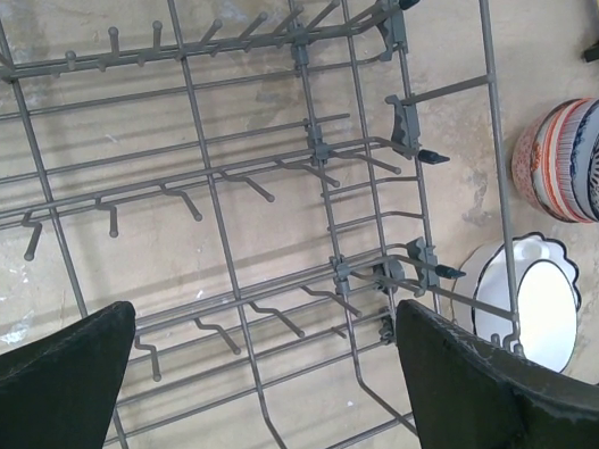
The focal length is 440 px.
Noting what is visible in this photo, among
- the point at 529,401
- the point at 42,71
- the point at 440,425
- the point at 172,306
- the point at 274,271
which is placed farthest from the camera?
the point at 274,271

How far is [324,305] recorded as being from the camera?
40.6cm

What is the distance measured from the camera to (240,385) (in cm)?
38.4

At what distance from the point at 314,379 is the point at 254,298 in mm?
111

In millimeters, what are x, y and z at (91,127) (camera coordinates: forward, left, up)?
(326, 155, 72)

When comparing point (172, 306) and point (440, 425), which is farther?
point (172, 306)

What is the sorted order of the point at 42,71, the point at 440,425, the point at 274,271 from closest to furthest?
the point at 440,425
the point at 42,71
the point at 274,271

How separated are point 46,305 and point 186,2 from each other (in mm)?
256

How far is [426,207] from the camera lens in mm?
413

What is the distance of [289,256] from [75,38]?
9.30 inches

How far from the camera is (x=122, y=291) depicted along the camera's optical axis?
0.343m

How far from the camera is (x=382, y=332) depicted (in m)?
0.427

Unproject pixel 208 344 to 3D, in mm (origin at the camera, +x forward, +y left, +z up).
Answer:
(371, 77, -102)

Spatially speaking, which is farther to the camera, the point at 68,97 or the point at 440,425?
the point at 68,97

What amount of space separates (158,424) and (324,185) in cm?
24.6

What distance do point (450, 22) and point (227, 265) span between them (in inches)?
12.37

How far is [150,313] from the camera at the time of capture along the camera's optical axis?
35.2 cm

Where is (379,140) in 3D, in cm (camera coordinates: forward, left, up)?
(38.5, -6.9, 7.2)

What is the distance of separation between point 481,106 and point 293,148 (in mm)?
207

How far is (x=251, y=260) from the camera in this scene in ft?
1.243

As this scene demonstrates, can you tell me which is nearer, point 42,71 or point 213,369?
point 42,71

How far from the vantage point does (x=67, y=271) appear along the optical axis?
0.328 m

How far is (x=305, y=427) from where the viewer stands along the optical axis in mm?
410
